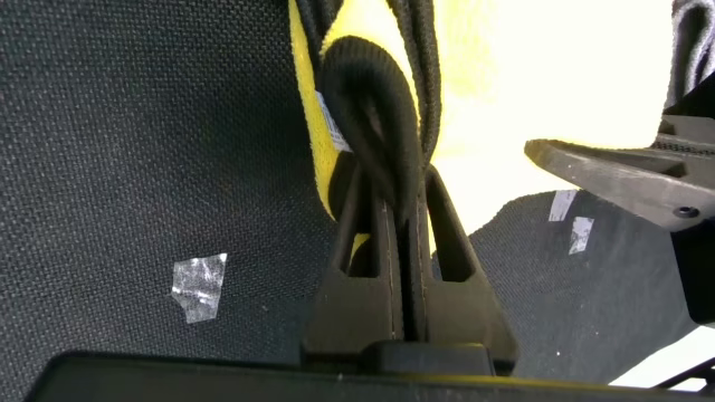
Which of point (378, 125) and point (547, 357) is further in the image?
point (547, 357)

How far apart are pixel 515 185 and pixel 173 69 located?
14.1 centimetres

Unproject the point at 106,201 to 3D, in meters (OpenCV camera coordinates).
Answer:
(-0.072, 0.001, 0.106)

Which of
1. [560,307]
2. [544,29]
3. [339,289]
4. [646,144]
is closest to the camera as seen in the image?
[339,289]

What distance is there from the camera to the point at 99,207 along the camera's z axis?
0.105 meters

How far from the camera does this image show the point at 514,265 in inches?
8.37

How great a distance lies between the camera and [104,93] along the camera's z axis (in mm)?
99

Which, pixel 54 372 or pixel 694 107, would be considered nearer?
pixel 54 372

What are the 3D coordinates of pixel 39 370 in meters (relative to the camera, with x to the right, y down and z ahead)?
(-0.094, 0.052, 0.108)

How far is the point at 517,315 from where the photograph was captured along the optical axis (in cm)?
22.8

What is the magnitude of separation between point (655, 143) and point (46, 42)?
19.9 centimetres

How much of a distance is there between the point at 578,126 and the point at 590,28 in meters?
0.035

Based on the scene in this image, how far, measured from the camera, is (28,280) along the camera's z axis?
0.332 feet

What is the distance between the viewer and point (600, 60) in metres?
0.118

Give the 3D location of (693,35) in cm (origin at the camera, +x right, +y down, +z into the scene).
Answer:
(22.0, -10.6, 23.0)

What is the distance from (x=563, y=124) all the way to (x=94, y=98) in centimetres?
15.7

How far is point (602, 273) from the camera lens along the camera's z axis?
271 millimetres

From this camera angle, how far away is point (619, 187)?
0.139 meters

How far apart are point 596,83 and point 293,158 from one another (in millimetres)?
107

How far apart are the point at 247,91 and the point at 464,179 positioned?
8.8 cm

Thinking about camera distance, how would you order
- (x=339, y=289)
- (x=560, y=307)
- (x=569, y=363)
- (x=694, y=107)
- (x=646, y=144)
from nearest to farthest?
(x=339, y=289)
(x=646, y=144)
(x=694, y=107)
(x=560, y=307)
(x=569, y=363)

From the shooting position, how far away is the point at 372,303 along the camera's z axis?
84mm

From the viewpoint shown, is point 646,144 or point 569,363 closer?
point 646,144
